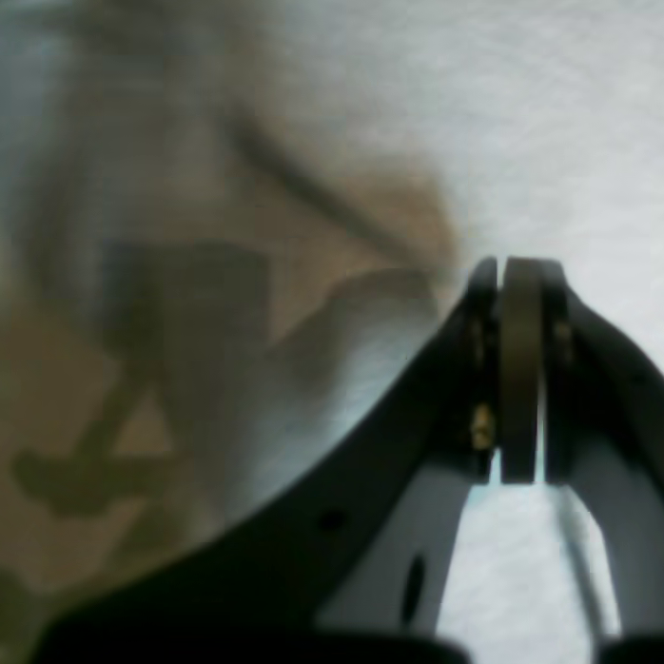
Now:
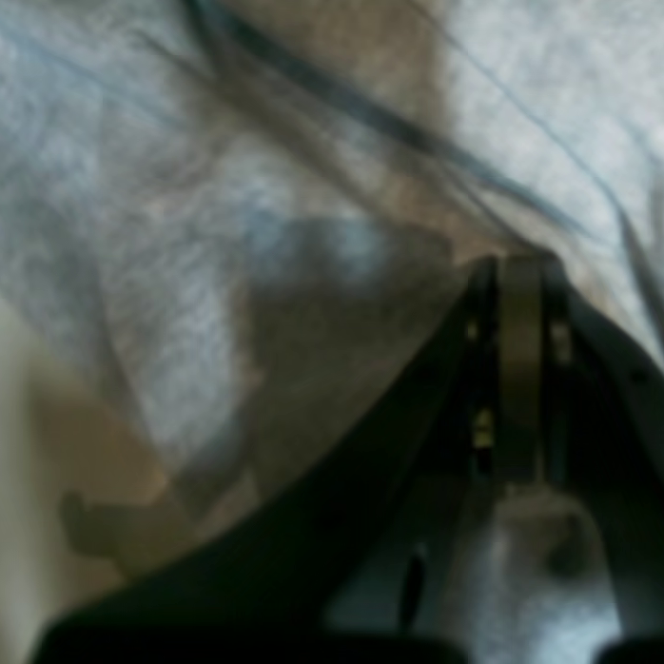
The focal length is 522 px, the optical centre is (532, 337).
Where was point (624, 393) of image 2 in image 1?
on the gripper
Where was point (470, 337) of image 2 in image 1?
on the gripper
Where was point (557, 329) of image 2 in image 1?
on the gripper
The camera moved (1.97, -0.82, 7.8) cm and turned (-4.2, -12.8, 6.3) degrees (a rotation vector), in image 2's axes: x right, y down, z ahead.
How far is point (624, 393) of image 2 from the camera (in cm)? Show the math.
In image 1: it moves with the camera, so can't triangulate
Depth by eye ≈ 8.0 cm
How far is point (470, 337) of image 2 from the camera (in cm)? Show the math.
In image 1: it moves with the camera, so can't triangulate
Depth by eye ≈ 9.1 cm
